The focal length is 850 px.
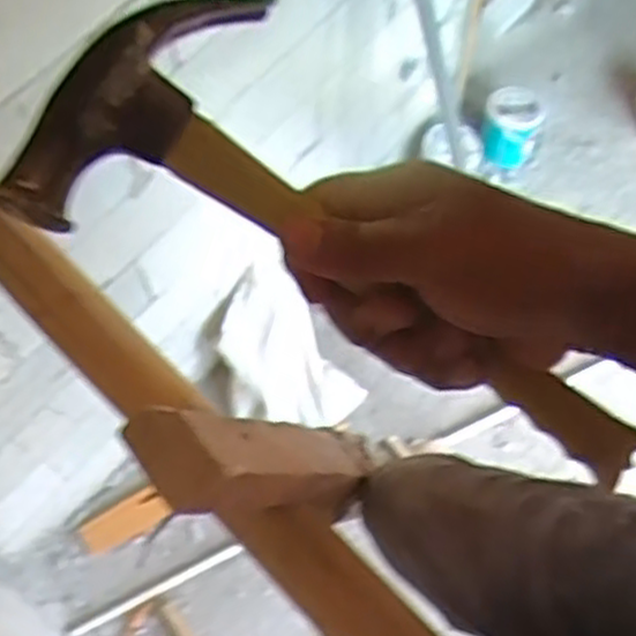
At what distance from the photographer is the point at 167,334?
1.869 meters

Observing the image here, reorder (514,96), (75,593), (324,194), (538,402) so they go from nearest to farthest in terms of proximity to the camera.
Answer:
(324,194)
(538,402)
(75,593)
(514,96)

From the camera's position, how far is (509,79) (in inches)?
97.54

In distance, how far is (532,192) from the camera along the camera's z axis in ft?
7.634

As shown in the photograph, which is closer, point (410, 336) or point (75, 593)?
point (410, 336)

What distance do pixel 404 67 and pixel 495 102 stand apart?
0.285 meters

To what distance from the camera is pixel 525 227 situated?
30.8 cm

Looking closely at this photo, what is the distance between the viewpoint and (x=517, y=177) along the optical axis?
2.333 meters

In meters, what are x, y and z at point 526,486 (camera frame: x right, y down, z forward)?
(0.153, 0.123, 0.625)

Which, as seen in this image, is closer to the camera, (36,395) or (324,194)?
(324,194)

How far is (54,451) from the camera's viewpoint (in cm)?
194.6

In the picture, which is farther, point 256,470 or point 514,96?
point 514,96

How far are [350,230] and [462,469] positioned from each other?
447 mm

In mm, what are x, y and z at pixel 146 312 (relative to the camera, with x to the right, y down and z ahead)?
(-361, -12, 1780)

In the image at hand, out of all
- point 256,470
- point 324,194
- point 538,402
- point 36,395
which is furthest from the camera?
point 36,395

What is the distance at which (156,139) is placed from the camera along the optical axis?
29.3cm

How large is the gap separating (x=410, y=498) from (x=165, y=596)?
58.47 inches

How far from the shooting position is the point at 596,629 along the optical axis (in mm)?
530

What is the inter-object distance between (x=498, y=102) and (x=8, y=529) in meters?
1.614

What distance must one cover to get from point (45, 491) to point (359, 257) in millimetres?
1832

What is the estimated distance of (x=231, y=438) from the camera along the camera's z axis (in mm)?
469

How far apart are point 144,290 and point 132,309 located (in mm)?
65

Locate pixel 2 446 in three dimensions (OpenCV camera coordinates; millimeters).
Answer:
(-615, 250, 1668)
